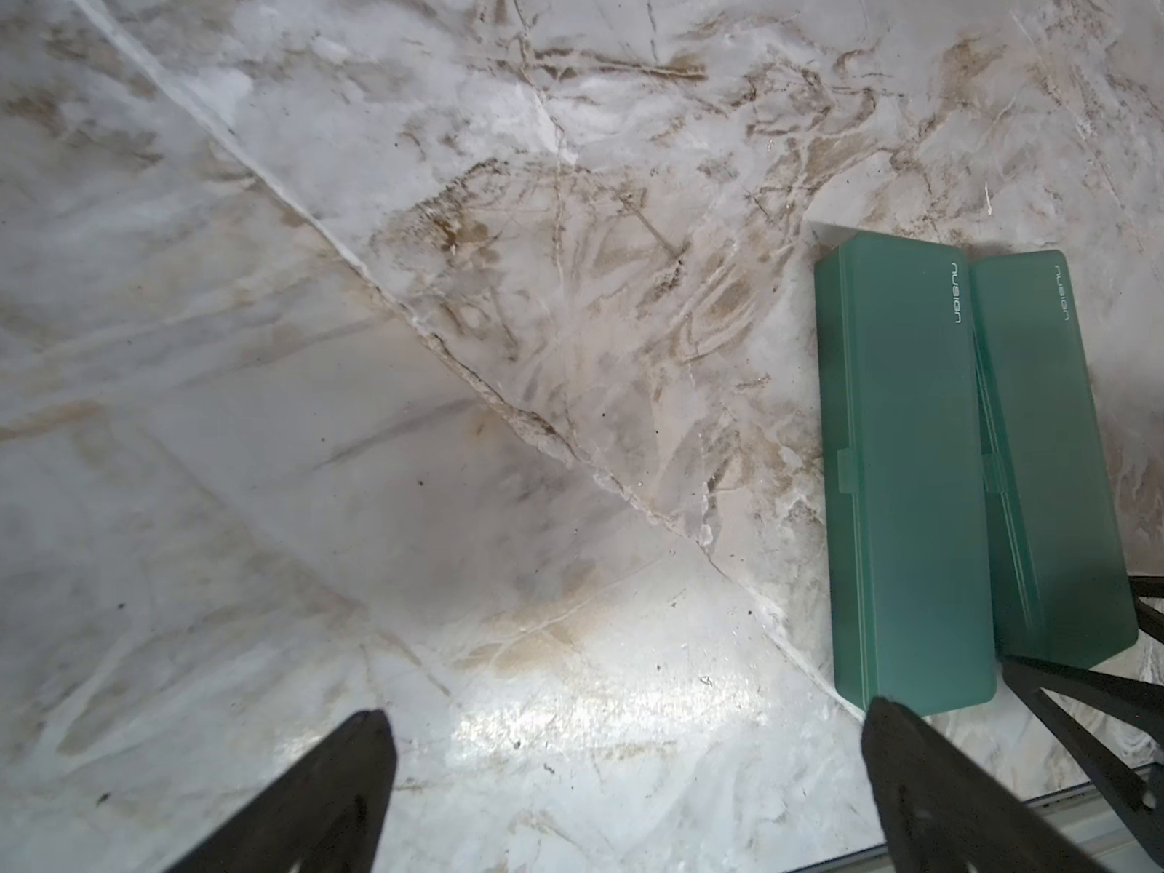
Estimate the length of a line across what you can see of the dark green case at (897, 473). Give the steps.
Actual size ≈ 7.1 cm
Edges: (826, 477), (982, 469)
Apparent size = √((982 − 826)² + (477 − 469)²) = 156 px
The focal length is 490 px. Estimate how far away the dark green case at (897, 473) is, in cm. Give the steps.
Distance = focal length × actual size ÷ apparent size = 490 × 7.1 ÷ 156 = 22.3 cm
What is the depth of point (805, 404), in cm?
22.6
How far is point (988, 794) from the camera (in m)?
0.069
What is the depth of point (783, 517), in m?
0.218
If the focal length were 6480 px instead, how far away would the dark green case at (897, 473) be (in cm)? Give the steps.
Distance = focal length × actual size ÷ apparent size = 6480 × 7.1 ÷ 156 = 294.9 cm
